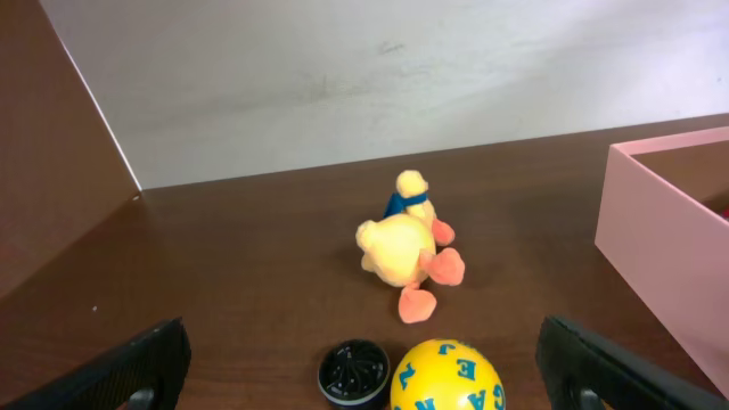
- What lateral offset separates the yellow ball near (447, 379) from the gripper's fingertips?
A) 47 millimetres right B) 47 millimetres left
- A
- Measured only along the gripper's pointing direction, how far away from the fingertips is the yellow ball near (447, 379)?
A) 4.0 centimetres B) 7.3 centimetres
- B
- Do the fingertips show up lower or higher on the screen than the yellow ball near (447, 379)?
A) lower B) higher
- B
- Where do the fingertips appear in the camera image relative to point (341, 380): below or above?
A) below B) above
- B
